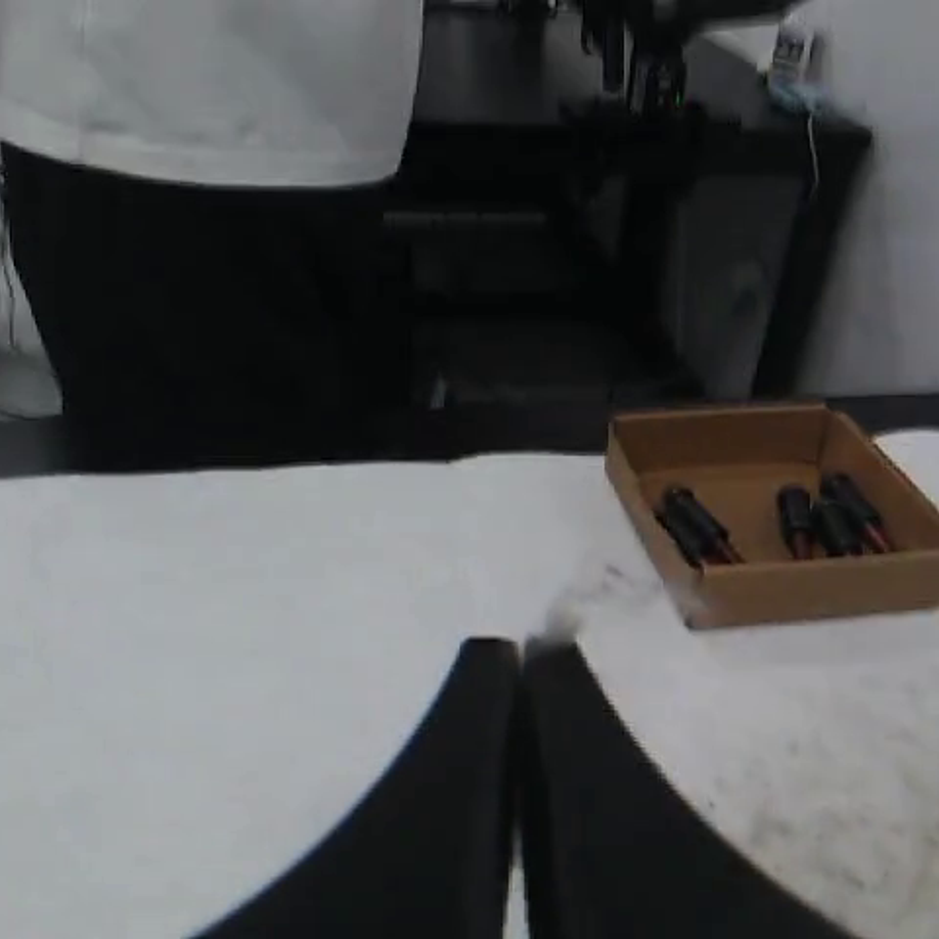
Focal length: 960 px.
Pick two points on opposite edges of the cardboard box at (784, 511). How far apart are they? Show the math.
True size ≈ 16.5 cm
Edges: (634, 523), (929, 500)
Size in the image = sqrt((929 - 634)^2 + (523 - 500)^2) = 296 px
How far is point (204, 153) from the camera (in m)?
0.650
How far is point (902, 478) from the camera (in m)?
0.568
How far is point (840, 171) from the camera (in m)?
1.442
